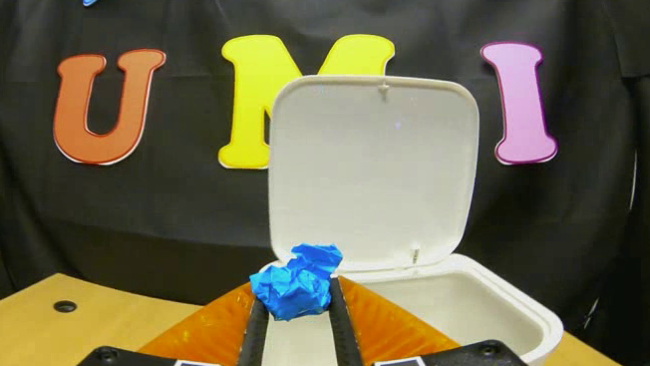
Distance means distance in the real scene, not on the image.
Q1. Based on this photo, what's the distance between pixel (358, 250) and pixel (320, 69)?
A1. roughly 43.1 centimetres

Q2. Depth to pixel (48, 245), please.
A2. roughly 53.1 centimetres

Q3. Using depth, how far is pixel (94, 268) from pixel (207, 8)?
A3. roughly 69.8 centimetres

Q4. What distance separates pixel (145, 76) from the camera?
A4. roughly 54.5 centimetres

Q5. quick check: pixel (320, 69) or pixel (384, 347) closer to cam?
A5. pixel (384, 347)

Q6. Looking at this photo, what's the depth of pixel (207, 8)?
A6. roughly 54.6 centimetres

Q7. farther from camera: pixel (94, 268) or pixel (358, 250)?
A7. pixel (94, 268)

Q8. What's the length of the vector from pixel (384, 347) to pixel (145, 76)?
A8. roughly 67.1 centimetres

